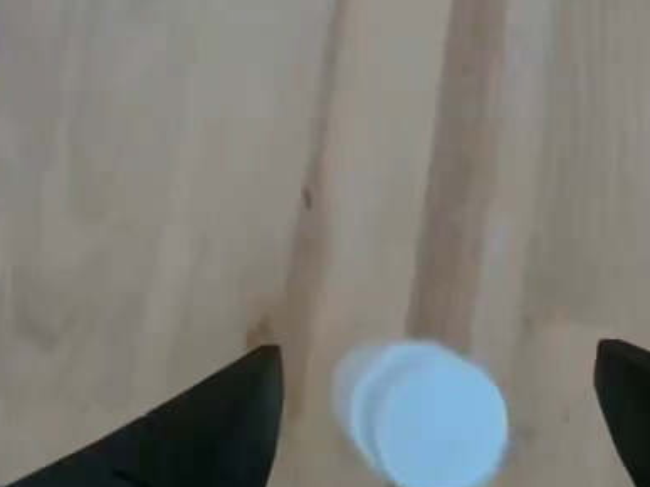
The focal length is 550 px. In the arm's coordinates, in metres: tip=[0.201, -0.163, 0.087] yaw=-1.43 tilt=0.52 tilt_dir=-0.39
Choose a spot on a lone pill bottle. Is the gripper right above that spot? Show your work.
Lone pill bottle: pixel (420, 422)
Spot straight below the gripper: (335, 338)
Gap right in the picture ≈ 0.009 m
Gap up in the picture ≈ -0.020 m
Picture right, in the arm's axes = (cos(yaw), sin(yaw)) = (cos(-1.43), sin(-1.43)) = (0.140, -0.990)
Picture up, in the arm's axes = (-sin(yaw), cos(yaw)) = (0.990, 0.140)
Move = gap right × picture right + gap up × picture up = 0.009 × (0.140, -0.990) + (-0.020) × (0.990, 0.140) = (-0.019, -0.012) m
New position = tip + move = (0.201, -0.163) + (-0.019, -0.012) = (0.182, -0.175) m
Distance to move = √((-0.019)² + (-0.012)²) = 0.022 m
Lined up (within 0.02 m)? 0.022 ≥ 0.02, so no
